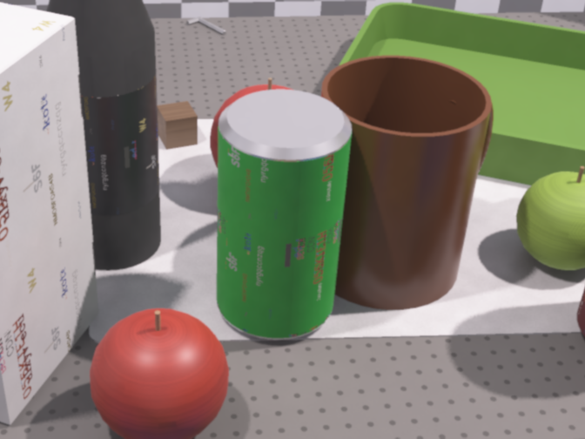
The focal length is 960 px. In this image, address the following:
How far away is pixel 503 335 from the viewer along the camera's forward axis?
0.535m

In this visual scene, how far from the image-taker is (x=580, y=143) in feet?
2.308

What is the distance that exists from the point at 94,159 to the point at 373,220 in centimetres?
15.4

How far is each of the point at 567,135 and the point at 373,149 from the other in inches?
10.92

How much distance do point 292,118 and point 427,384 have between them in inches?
6.14

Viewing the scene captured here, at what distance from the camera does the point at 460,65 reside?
0.797 m

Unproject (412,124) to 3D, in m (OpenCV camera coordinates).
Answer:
(0.071, -0.056, 0.573)

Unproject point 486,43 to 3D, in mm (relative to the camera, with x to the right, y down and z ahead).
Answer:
(164, -149, 813)

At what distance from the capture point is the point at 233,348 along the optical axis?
0.513m

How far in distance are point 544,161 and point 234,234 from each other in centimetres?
26.0

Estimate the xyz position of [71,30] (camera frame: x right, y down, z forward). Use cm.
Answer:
(-9.9, -8.4, 42.5)

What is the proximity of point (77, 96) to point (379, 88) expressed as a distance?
19.2cm

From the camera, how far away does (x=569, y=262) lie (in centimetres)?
56.2

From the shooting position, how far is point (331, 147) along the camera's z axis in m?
0.455

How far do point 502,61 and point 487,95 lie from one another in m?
0.306

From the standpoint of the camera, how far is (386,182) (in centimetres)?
49.6

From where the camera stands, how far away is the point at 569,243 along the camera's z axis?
552mm

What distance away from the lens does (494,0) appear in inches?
44.30
